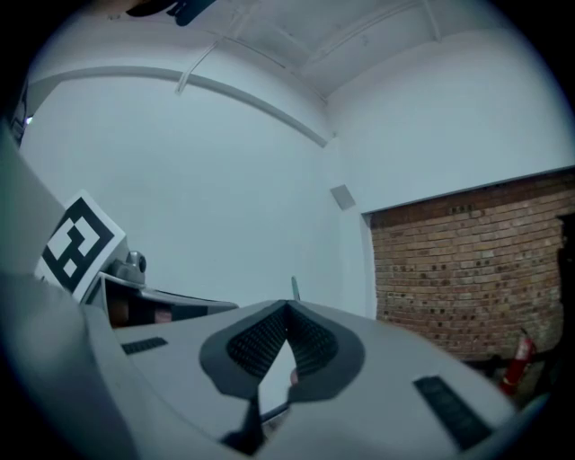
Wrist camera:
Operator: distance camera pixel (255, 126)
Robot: 713 millimeters
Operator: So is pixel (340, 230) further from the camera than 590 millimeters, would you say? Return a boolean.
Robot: True
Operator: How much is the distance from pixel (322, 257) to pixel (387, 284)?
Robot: 668 millimeters
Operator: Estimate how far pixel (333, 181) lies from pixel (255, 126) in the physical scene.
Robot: 730 millimeters
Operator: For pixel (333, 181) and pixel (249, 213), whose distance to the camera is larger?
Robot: Pixel (333, 181)
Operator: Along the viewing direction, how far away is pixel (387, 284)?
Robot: 961 millimeters
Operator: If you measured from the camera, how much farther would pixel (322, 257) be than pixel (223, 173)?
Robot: 351 millimeters
